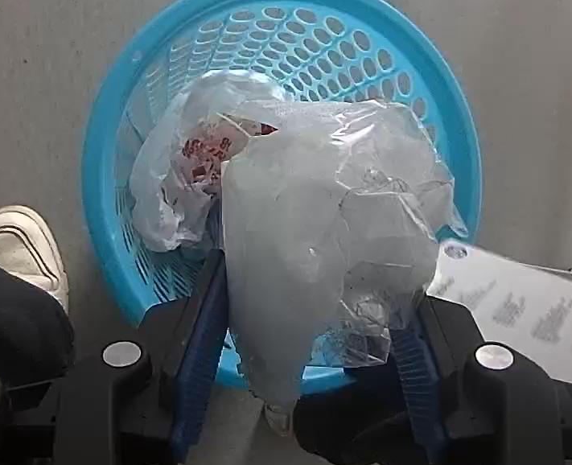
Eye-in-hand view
How far is point x=351, y=236 away from point x=423, y=267? [millimeters] Leave out the unit.
16
How far is point x=439, y=365 away from point x=565, y=37? [millimeters] Leave out the unit.
801
How far is point x=556, y=194 away from point x=315, y=15? [millimeters] Leave out the unit.
552
